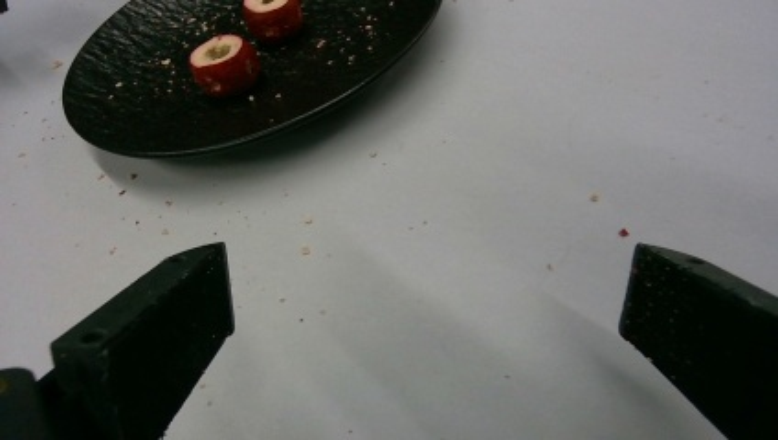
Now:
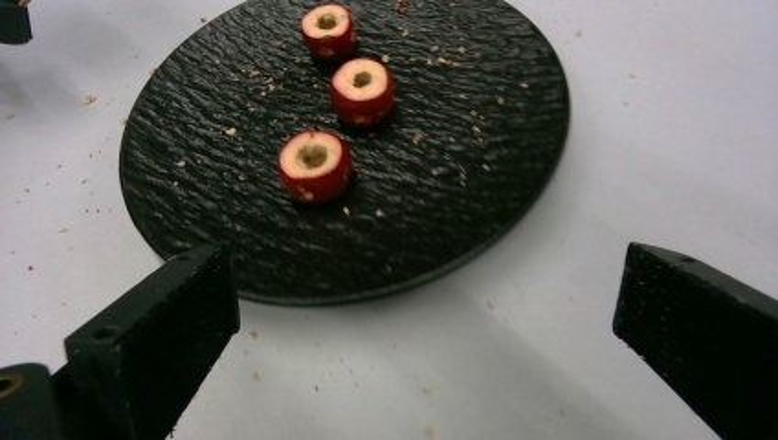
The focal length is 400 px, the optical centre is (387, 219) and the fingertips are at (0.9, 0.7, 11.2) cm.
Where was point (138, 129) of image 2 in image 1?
[84, 63]
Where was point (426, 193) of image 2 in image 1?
[319, 77]
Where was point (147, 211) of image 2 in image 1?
[82, 114]
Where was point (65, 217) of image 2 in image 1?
[24, 146]
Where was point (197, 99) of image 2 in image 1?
[139, 42]
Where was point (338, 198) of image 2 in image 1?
[246, 91]
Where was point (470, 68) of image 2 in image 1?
out of view
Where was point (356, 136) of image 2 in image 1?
[271, 51]
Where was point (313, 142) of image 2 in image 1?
[220, 43]
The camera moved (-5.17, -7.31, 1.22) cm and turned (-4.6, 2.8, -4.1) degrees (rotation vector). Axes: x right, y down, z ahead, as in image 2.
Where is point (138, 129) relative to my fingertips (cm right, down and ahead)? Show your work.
Same point in image 1: (84, 63)
Lens distortion: small
Corrected for the turn = (84, 63) rotated by (4.6, -2.8, 4.1) degrees = (54, -7)
Parallax in y = -7 - 129 = -136 px
Pixels from centre = -7 - 219 = -226 px
Depth = (focal length × move down - pixels from centre × move ahead) / parallax = (400 × (-7.31) - (-226) × 1.22) / (-136) = (-2924 - (-275.72)) / (-136) = -2648.28 / (-136) = 19.5 cm
Right of the camera = (x - centre x) × depth / focal length = (138 - 387) × 19.5 / 400 = -12.1 cm
Down from the camera = (y - centre y) × depth / focal length = (129 - 219) × 19.5 / 400 = -4.4 cm
Offset = (right, down, depth) - fingertips = (-12.1, -4.4, 19.5) - (0.9, 0.7, 11.2) = (-13.0, -5.1, 8.3) cm
If I closed now, would that point be between the fingertips? no
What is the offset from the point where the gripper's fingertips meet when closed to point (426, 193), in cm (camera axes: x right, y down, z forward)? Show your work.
Same point in image 1: (319, 77)
Lens distortion: small
Corrected for the turn = (319, 77) rotated by (4.6, -2.8, 4.1) degrees = (308, 33)
Parallax in y = 33 - 193 = -160 px
Pixels from centre = 33 - 219 = -186 px
Depth = (focal length × move down - pixels from centre × move ahead) / parallax = (400 × (-7.31) - (-186) × 1.22) / (-160) = (-2924 - (-226.92)) / (-160) = -2697.08 / (-160) = 16.9 cm
Right of the camera = (x - centre x) × depth / focal length = (426 - 387) × 16.9 / 400 = 1.6 cm
Down from the camera = (y - centre y) × depth / focal length = (193 - 219) × 16.9 / 400 = -1.1 cm
Offset = (right, down, depth) - fingertips = (1.6, -1.1, 16.9) - (0.9, 0.7, 11.2) = (0.7, -1.8, 5.7) cm
If I closed now, would that point be between the fingertips? no
